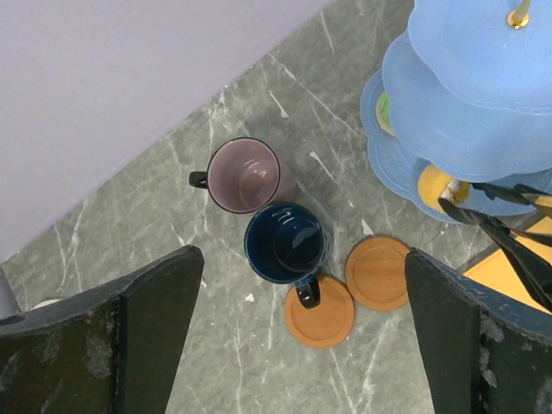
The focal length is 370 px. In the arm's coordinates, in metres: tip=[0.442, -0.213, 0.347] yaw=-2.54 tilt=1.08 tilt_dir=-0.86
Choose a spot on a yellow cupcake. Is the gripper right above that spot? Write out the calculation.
Yellow cupcake: at (435, 180)
Going straight down, the gripper lands at: (363, 269)
Gap right in the image ~ 0.084 m
Gap up in the image ~ 0.096 m
Image right, in the arm's axes = (cos(yaw), sin(yaw)) = (cos(-2.54), sin(-2.54)) = (-0.824, -0.566)
Image up, in the arm's axes = (-sin(yaw), cos(yaw)) = (0.566, -0.824)
Move = gap right * image right + gap up * image up = 0.084 * (-0.824, -0.566) + 0.096 * (0.566, -0.824) = (-0.015, -0.127) m
New position = tip + move = (0.442, -0.213) + (-0.015, -0.127) = (0.427, -0.340) m
Distance to move = sqrt((-0.015)**2 + (-0.127)**2) = 0.128 m
Lined up (within 0.02 m)? 0.128 >= 0.02, so no
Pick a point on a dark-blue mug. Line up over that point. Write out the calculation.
Dark-blue mug: at (285, 237)
Going straight down, the gripper lands at: (363, 269)
Gap right in the image ~ -0.099 m
Gap up in the image ~ 0.039 m
Image right, in the arm's axes = (cos(yaw), sin(yaw)) = (cos(-2.54), sin(-2.54)) = (-0.824, -0.566)
Image up, in the arm's axes = (-sin(yaw), cos(yaw)) = (0.566, -0.824)
Move = gap right * image right + gap up * image up = -0.099 * (-0.824, -0.566) + 0.039 * (0.566, -0.824) = (0.104, 0.024) m
New position = tip + move = (0.442, -0.213) + (0.104, 0.024) = (0.546, -0.189) m
Distance to move = sqrt(0.104**2 + 0.024**2) = 0.107 m
Lined up before moving (within 0.02 m)? 0.107 >= 0.02, so no
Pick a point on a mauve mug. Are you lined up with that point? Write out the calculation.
Mauve mug: at (247, 180)
Going straight down, the gripper lands at: (363, 269)
Gap right in the image ~ -0.150 m
Gap up in the image ~ 0.114 m
Image right, in the arm's axes = (cos(yaw), sin(yaw)) = (cos(-2.54), sin(-2.54)) = (-0.824, -0.566)
Image up, in the arm's axes = (-sin(yaw), cos(yaw)) = (0.566, -0.824)
Move = gap right * image right + gap up * image up = -0.150 * (-0.824, -0.566) + 0.114 * (0.566, -0.824) = (0.188, -0.009) m
New position = tip + move = (0.442, -0.213) + (0.188, -0.009) = (0.630, -0.222) m
Distance to move = sqrt(0.188**2 + (-0.009)**2) = 0.188 m
Lined up (within 0.02 m)? 0.188 >= 0.02, so no
